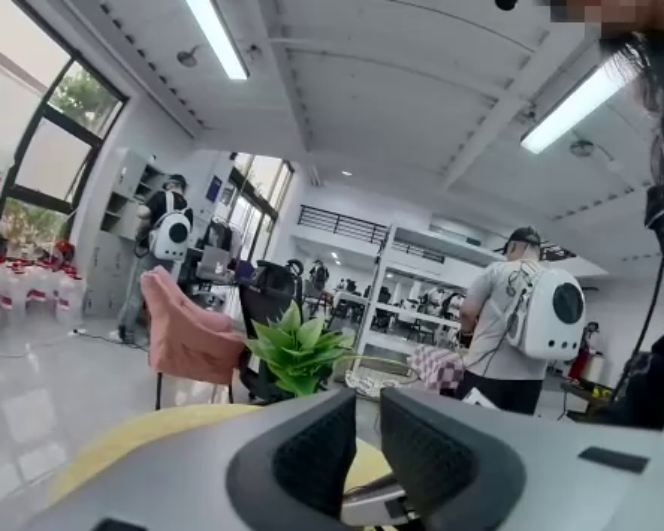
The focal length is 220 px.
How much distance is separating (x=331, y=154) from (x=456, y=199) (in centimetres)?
182.9

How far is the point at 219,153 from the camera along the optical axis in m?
3.872

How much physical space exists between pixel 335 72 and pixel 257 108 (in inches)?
47.97

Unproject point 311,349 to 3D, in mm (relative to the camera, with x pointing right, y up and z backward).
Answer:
(-30, -116, -304)

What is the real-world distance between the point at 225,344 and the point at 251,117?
2.850 metres

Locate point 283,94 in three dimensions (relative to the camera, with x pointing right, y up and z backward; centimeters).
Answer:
(-51.8, 167.8, -196.8)

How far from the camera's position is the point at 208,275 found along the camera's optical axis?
11.898ft

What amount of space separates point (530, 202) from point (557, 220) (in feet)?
2.167

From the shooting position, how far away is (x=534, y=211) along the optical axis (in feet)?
8.252

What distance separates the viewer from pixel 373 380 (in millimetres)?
1514

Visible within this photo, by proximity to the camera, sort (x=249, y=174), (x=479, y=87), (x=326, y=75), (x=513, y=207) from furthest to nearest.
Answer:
(x=249, y=174) > (x=513, y=207) > (x=326, y=75) > (x=479, y=87)

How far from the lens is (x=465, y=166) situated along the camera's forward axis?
2.144 metres

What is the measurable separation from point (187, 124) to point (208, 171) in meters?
0.981

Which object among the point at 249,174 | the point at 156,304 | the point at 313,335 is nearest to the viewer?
the point at 313,335

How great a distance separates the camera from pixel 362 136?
2577mm

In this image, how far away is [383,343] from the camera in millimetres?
2152

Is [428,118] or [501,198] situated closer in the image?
[428,118]

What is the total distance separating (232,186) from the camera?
4.970 metres

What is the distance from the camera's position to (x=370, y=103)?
2.017 meters

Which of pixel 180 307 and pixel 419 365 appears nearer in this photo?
pixel 180 307

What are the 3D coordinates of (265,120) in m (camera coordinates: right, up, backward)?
(-0.914, 1.913, -2.730)

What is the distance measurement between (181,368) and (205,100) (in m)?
3.160
